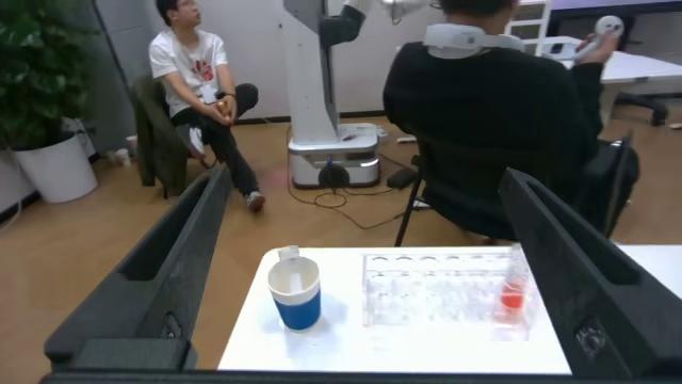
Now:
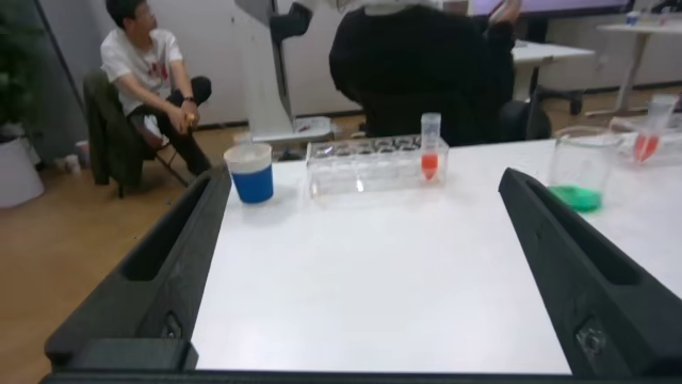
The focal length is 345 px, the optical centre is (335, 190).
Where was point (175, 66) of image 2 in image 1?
[221, 70]
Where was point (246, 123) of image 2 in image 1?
[289, 122]
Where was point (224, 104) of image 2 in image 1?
[267, 100]
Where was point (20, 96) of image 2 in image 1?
[76, 97]
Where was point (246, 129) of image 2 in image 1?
[289, 126]
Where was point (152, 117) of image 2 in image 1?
[197, 130]
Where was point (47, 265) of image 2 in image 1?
[96, 270]
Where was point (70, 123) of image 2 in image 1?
[122, 117]
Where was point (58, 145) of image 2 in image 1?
[110, 138]
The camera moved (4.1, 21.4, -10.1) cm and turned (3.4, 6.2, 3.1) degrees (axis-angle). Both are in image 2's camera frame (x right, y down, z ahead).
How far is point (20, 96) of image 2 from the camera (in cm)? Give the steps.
In image 1: (76, 97)
Lens distortion: small
Without the rotation = (76, 97) rotated by (-3.4, -6.2, -3.1) degrees = (12, 127)
Parallax in y = 127 - 96 = 31 px
Pixels from centre = 127 - 190 = -63 px
Depth = (focal length * move down - pixels from centre * move ahead) / parallax = (345 * 21.4 - (-63) * (-10.1)) / 31 = (7383 - 636.3) / 31 = 6746.7 / 31 = 217.6 cm
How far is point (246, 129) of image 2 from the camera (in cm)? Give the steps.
In image 1: (289, 126)
Lens distortion: small
Without the rotation = (289, 126) rotated by (-3.4, -6.2, -3.1) degrees = (248, 149)
Parallax in y = 149 - 129 = 20 px
Pixels from centre = 149 - 190 = -41 px
Depth = (focal length * move down - pixels from centre * move ahead) / parallax = (345 * 21.4 - (-41) * (-10.1)) / 20 = (7383 - 414.1) / 20 = 6968.9 / 20 = 348.4 cm
